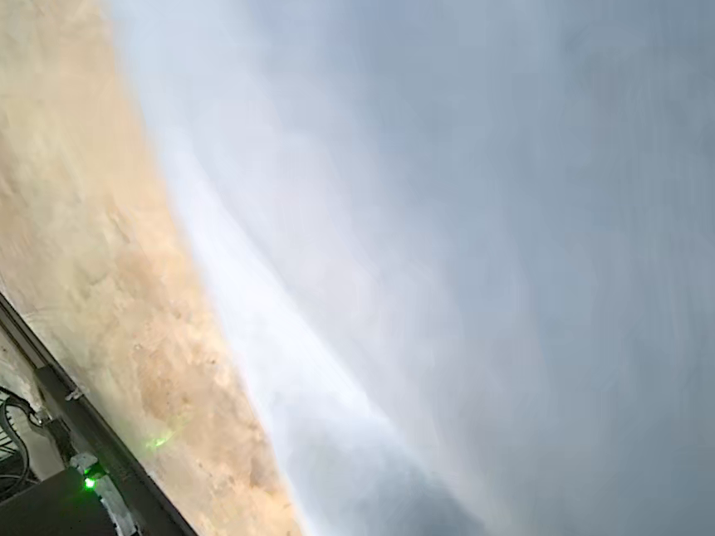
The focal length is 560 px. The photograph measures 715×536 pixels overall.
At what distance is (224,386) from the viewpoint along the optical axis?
7.66 inches

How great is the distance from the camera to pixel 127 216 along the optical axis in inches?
8.16

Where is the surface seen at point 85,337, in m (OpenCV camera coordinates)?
(-0.136, 0.035, 0.303)

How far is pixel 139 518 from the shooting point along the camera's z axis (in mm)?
310

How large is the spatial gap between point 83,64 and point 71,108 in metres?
0.025

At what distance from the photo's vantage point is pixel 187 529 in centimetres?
28.8

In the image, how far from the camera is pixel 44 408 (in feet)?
1.304

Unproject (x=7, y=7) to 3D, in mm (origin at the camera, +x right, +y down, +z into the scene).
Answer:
(-121, -84, 224)

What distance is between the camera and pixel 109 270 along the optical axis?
24.2 cm

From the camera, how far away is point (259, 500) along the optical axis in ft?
0.681

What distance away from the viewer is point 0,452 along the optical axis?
2.113ft

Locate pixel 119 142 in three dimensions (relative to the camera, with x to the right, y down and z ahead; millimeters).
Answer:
(-73, -36, 192)

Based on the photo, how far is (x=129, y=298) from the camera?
0.235 metres
